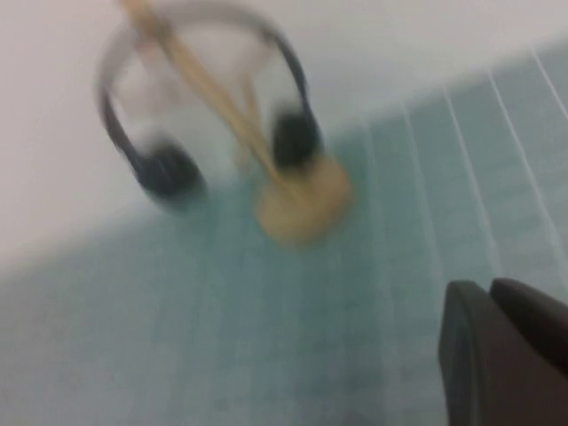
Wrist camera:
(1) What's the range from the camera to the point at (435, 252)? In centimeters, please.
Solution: The point at (435, 252) sits about 44.5 cm away.
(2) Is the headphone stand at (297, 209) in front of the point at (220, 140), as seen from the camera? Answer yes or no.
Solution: yes
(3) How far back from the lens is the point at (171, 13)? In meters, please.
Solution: Around 0.526 m.
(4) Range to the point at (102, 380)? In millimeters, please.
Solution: The depth is 544 mm.
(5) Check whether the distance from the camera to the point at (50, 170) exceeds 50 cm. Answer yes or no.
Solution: yes
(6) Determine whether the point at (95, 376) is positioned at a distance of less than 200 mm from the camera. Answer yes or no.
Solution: no
